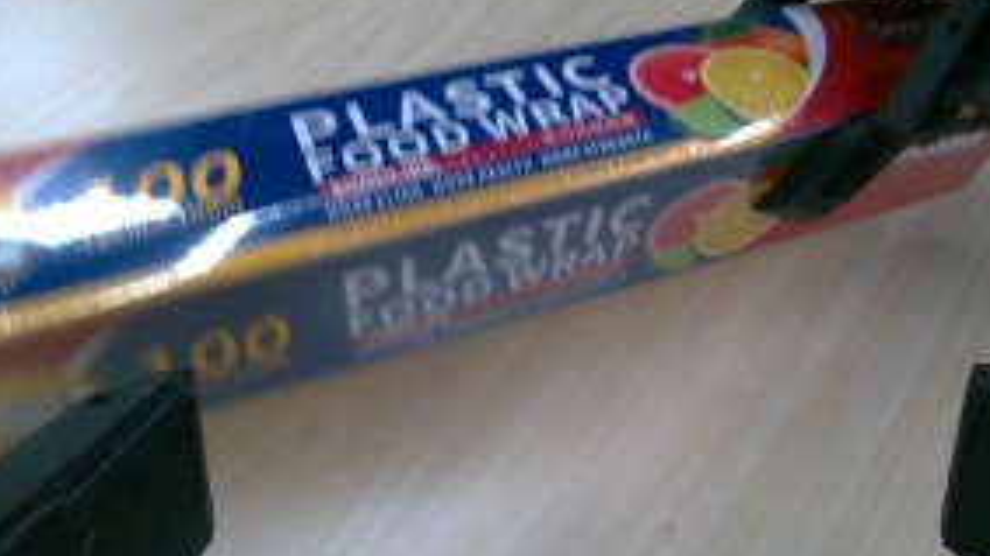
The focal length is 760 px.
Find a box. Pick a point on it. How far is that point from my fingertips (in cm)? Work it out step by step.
Where the fingertips would meet: at (565, 393), depth: about 11.4 cm
Box: at (267, 246), depth: about 16.9 cm
Forward = object depth - fingertip depth = 16.9 - 11.4 = 5.5 cm
Right of the fingertips: about -6.1 cm
Down from the fingertips: about -2.9 cm
Distance = sqrt(forward^2 + right^2 + down^2) = sqrt(5.5^2 + (-6.1)^2 + (-2.9)^2) = 8.7 cm
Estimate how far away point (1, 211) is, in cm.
16.4
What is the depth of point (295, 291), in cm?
17.9
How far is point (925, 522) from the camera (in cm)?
25.1
